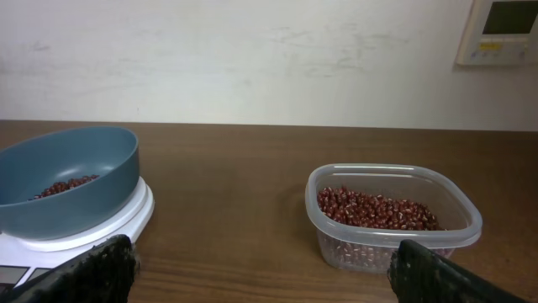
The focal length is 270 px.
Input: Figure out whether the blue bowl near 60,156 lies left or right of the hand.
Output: left
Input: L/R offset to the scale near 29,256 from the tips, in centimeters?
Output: left by 24.8
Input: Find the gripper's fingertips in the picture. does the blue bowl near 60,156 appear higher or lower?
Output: higher
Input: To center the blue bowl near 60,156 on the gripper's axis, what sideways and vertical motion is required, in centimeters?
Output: left by 27.9, then down by 8.6
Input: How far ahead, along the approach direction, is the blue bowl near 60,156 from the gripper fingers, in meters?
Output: 0.255
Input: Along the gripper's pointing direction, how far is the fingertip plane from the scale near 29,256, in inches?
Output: 5.4
